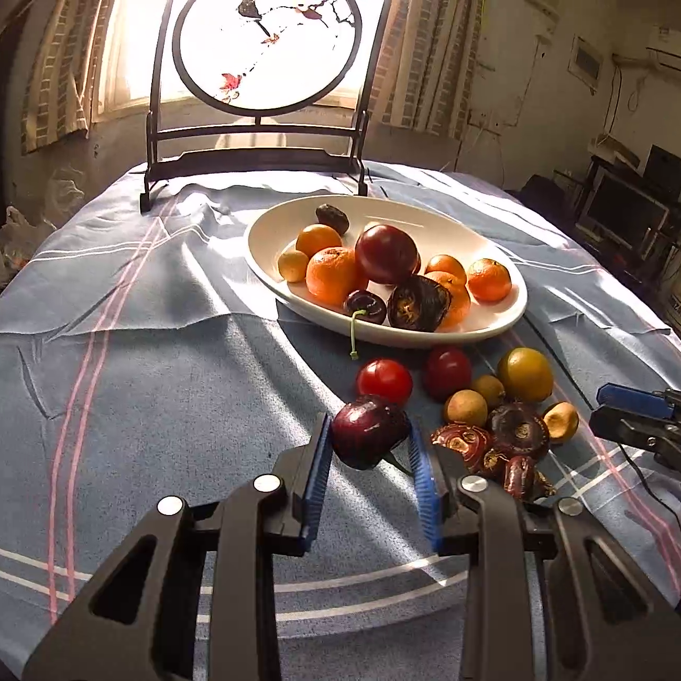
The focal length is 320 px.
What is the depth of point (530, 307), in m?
0.308
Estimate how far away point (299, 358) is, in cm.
19.5
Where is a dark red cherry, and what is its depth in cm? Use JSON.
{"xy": [370, 431], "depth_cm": 10.8}
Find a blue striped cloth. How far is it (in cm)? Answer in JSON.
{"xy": [137, 367], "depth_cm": 16.6}
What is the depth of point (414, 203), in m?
0.512
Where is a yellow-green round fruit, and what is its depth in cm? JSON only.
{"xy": [525, 375], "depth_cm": 18.9}
